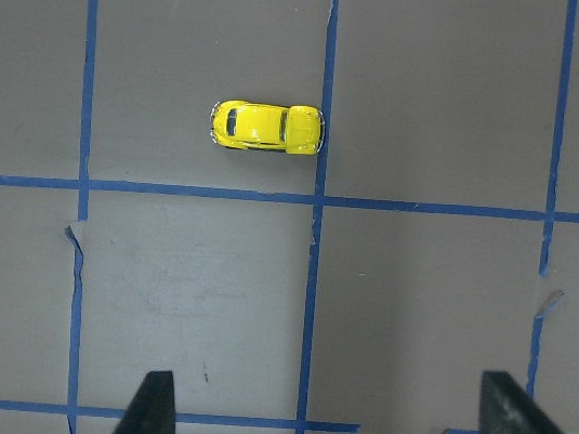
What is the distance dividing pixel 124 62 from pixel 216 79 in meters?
0.094

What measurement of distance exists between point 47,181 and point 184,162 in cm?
14.1

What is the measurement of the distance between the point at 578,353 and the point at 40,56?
0.638 metres

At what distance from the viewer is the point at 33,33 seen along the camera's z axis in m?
0.496

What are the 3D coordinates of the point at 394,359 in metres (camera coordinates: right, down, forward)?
(0.111, 0.151, 0.535)

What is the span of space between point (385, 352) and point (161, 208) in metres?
0.278

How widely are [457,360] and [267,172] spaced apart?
0.925 feet

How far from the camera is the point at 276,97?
0.510 meters

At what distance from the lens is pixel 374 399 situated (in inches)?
21.19

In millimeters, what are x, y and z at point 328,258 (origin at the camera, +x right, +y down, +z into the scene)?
(41, 43, 524)

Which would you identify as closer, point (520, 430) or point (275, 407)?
point (520, 430)

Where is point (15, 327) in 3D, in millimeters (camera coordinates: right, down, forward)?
(-285, 115, 521)

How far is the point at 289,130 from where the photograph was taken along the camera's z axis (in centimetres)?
47.9

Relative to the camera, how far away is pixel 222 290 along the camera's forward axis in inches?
20.63

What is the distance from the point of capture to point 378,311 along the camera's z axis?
0.530m

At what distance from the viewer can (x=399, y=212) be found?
0.522 m

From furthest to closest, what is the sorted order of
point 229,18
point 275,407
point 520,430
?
1. point 275,407
2. point 229,18
3. point 520,430

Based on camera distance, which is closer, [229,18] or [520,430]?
[520,430]

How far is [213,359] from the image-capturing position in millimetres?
530

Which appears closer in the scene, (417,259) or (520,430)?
(520,430)

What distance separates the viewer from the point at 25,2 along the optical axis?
0.494 m

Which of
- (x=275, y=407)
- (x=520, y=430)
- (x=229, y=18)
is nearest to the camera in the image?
(x=520, y=430)

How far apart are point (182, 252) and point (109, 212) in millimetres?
85
